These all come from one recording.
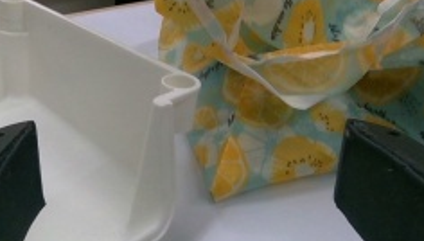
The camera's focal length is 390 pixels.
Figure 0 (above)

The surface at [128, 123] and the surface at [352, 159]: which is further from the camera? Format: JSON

{"answer": "surface at [128, 123]"}

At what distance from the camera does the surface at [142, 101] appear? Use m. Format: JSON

{"answer_m": 0.219}

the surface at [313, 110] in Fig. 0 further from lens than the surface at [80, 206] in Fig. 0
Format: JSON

{"answer": true}

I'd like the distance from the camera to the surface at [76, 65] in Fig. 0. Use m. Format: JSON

{"answer_m": 0.249}

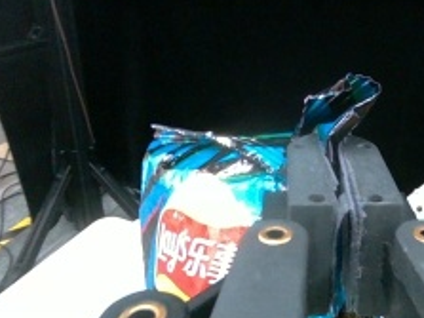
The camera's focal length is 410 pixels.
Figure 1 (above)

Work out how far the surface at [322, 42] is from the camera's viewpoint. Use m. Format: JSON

{"answer_m": 1.187}

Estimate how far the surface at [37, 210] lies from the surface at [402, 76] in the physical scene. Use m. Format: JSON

{"answer_m": 1.290}

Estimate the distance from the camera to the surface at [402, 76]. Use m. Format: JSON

{"answer_m": 1.128}

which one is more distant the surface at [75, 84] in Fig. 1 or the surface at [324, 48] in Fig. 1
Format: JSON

{"answer": "surface at [75, 84] in Fig. 1"}

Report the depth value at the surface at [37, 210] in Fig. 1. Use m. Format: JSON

{"answer_m": 1.558}

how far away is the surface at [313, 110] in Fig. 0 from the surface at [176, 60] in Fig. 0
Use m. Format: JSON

{"answer_m": 0.111}

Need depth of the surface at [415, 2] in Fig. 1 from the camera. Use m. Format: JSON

{"answer_m": 1.030}

